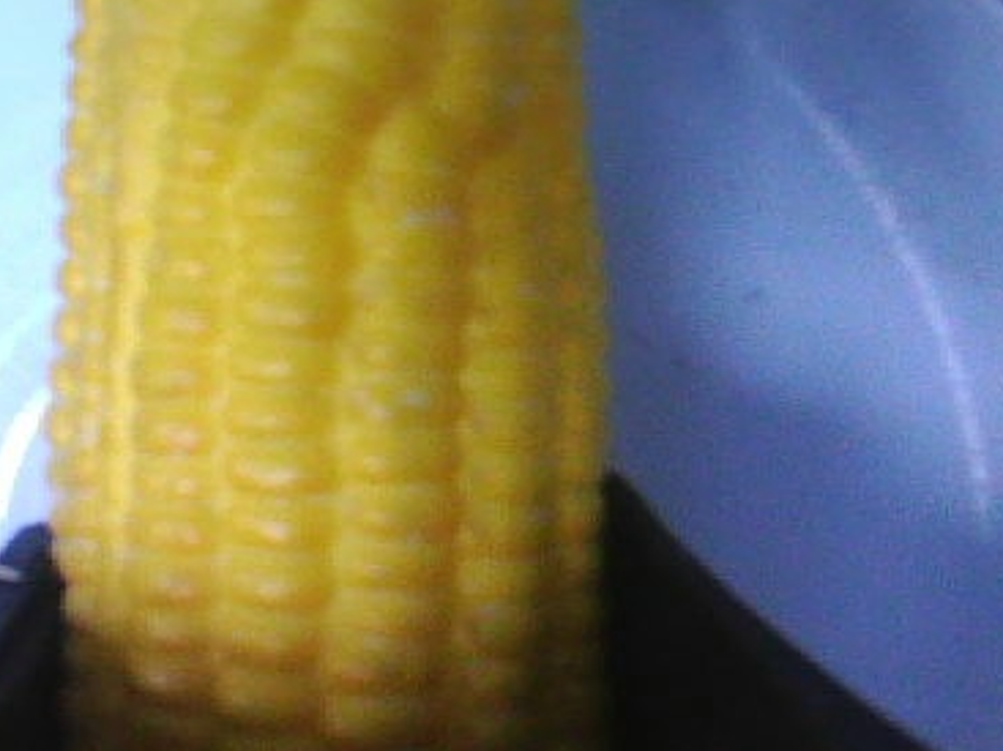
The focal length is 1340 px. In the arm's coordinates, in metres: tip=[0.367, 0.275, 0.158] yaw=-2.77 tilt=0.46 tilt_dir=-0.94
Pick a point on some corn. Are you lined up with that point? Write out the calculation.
Corn: at (329, 411)
Where the gripper would land: (345, 618)
Error right in the picture ≈ 0.002 m
Error up in the picture ≈ 0.019 m
Picture right, in the arm's axes = (cos(yaw), sin(yaw)) = (cos(-2.77), sin(-2.77)) = (-0.932, -0.363)
Picture up, in the arm's axes = (-sin(yaw), cos(yaw)) = (0.363, -0.932)
Move = error right * picture right + error up * picture up = 0.002 * (-0.932, -0.363) + 0.019 * (0.363, -0.932) = (0.005, -0.018) m
Goal = tip + move = (0.367, 0.275) + (0.005, -0.018) = (0.372, 0.257) m
Distance to move = sqrt(0.005^2 + (-0.018)^2) = 0.019 m
Lined up (within 0.02 m)? 0.019 < 0.02, so yes
